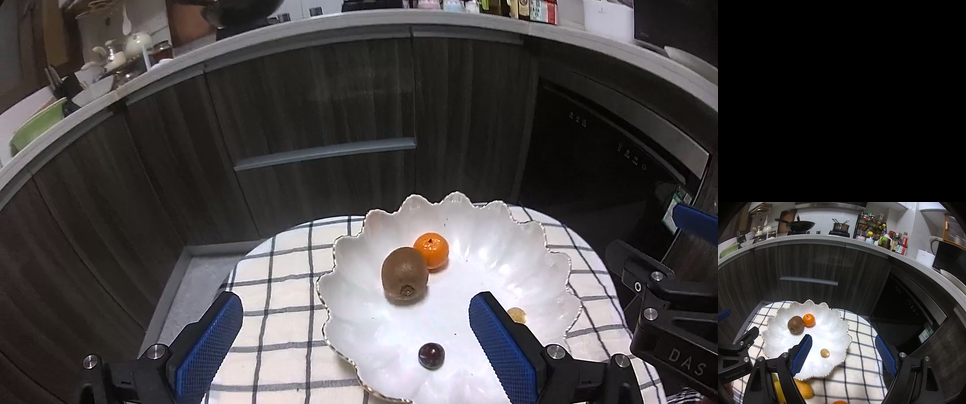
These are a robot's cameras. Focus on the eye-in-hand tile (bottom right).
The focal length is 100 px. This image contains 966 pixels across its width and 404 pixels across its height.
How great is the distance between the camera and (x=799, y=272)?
2.410 feet

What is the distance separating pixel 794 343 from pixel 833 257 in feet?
2.124

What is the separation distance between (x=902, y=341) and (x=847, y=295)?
61.4 centimetres

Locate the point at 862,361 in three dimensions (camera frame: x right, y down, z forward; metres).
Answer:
(0.065, 0.176, 0.284)

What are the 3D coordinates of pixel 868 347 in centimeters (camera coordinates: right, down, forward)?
(9.4, 14.2, 33.2)

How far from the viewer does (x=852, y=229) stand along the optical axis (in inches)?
34.87

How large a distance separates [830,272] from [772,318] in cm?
60.1

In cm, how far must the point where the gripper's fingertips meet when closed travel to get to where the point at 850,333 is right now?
24.9

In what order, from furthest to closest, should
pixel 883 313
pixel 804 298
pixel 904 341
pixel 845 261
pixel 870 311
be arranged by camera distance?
pixel 870 311
pixel 804 298
pixel 883 313
pixel 845 261
pixel 904 341

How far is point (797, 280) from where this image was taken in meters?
0.771

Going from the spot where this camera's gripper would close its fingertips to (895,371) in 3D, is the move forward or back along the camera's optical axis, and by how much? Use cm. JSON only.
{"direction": "back", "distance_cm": 7.2}

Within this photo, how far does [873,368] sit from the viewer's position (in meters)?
0.267

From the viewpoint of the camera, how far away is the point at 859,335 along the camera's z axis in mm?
366

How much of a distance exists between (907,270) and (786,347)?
725 millimetres

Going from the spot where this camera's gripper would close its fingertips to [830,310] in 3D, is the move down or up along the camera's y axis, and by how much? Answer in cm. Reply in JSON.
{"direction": "up", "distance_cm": 3.3}

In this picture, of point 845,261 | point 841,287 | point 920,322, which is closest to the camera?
point 920,322

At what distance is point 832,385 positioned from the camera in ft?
0.680

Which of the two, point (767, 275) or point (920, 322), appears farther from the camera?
point (767, 275)

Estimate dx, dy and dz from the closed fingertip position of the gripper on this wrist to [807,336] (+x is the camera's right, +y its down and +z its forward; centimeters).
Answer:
(-4.4, -0.5, -2.6)

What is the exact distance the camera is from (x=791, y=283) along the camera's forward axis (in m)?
0.790

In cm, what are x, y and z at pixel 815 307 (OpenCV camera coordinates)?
(-11.1, -0.7, 36.8)

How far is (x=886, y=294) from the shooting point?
72.9 cm

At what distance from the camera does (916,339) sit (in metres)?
0.351

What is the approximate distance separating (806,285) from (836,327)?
2.087 ft

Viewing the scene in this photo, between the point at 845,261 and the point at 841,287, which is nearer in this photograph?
the point at 845,261

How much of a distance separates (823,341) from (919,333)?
43.1cm

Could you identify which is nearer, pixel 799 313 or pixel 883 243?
pixel 799 313
